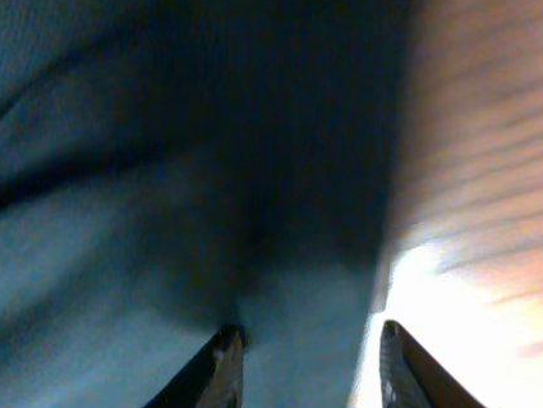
Am I to the right of the black fabric @ (148,115), meaning I should slide left?
[1] Yes [2] No
-> 1
What vertical jog, in the tool frame, puts the fingertips in line with the black fabric @ (148,115)?
[1] up: 0.052 meters [2] down: 0.052 meters
-> 1
How far ahead of the fingertips is the black fabric @ (148,115), measured along the gripper's pointing direction?
-> 0.014 meters
